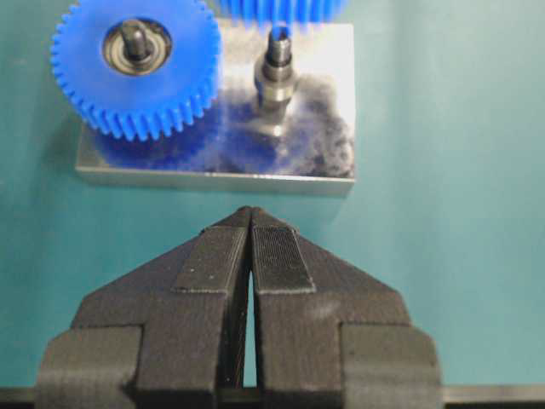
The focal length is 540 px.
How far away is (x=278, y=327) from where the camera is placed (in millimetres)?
82

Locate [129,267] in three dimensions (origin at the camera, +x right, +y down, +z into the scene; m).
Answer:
(-0.070, 0.035, 0.286)

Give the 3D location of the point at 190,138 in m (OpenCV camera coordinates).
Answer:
(-0.039, -0.033, 0.288)

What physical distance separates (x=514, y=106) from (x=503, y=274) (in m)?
0.105

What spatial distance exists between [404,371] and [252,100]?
0.236 meters

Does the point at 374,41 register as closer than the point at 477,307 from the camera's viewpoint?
No

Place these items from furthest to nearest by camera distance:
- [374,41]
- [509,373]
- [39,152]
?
[374,41]
[39,152]
[509,373]

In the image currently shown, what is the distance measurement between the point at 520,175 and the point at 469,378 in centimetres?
11.8

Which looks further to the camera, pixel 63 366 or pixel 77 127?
pixel 77 127

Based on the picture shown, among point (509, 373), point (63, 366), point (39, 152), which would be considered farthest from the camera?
point (39, 152)

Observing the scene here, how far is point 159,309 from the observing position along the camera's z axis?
0.085 m

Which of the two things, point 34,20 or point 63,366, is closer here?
point 63,366

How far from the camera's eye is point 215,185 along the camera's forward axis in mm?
293

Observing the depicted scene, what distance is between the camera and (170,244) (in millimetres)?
290

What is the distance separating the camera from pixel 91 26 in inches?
10.38

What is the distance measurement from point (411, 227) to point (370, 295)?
21.7 cm

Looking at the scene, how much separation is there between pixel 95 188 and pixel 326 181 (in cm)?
12.7

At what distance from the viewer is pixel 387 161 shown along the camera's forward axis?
0.309 metres

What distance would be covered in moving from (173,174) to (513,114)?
20.3 cm

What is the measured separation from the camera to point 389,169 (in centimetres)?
30.7

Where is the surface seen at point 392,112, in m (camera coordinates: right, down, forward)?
(0.077, -0.053, 0.320)

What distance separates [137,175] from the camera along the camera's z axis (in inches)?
11.27

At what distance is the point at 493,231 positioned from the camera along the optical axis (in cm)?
29.5
